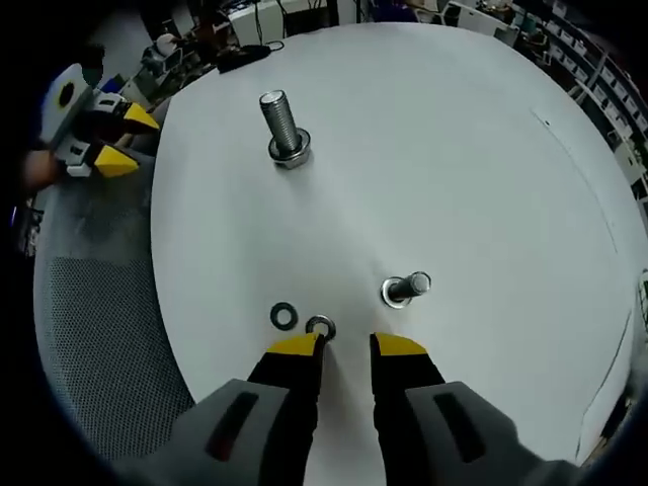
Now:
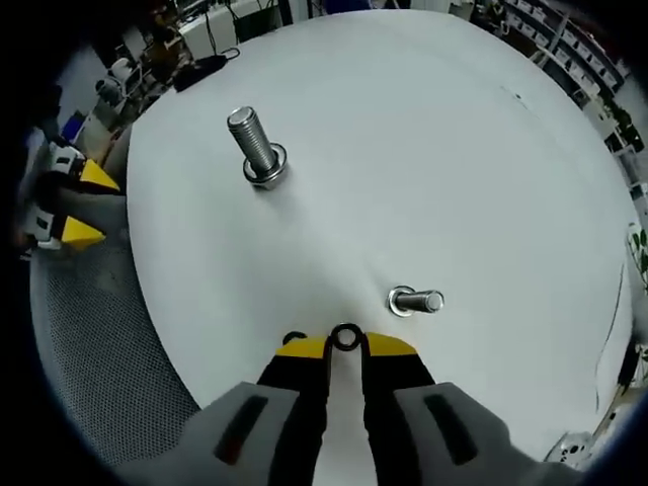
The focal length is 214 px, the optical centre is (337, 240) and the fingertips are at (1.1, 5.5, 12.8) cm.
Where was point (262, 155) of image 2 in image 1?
[287, 135]
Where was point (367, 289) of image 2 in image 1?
[364, 277]
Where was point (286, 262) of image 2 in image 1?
[294, 238]
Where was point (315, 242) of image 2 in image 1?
[325, 223]
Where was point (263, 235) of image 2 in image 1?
[277, 210]
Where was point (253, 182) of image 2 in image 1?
[276, 160]
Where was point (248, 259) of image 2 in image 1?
[259, 234]
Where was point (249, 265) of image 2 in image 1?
[259, 240]
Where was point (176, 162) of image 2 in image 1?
[208, 136]
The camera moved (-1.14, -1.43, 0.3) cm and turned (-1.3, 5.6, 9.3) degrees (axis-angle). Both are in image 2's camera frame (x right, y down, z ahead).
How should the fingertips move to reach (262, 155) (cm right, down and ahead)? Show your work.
Match in image 1: (287, 135)
Lens distortion: too large to triangulate
Estimated depth ~ 13.6 cm
Right of the camera ~ -5.3 cm
Down from the camera ~ -6.1 cm
Offset = (right, down, depth) - fingertips = (-5.3, -6.1, 13.6) - (1.1, 5.5, 12.8) = (-6.4, -11.6, 0.8) cm
Would the fingertips close on that exact spot? no
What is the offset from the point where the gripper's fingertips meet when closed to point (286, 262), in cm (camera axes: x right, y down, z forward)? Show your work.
Match in image 1: (294, 238)
Lens distortion: small
Without the rotation = (294, 238) rotated by (1.3, -5.6, -9.3) degrees = (272, 242)
Parallax in y = 242 - 262 = -20 px
Pixels from centre = 242 - 240 = 2 px
Depth = (focal length * move down - pixels from centre * move ahead) / parallax = (214 * (-1.43) - 2 * 0.3) / (-20) = (-306.02 - 0.6) / (-20) = -306.62 / (-20) = 15.3 cm
Right of the camera ~ -3.8 cm
Down from the camera ~ 1.6 cm
Offset = (right, down, depth) - fingertips = (-3.8, 1.6, 15.3) - (1.1, 5.5, 12.8) = (-4.9, -3.9, 2.5) cm
Would the fingertips close on that exact spot? no
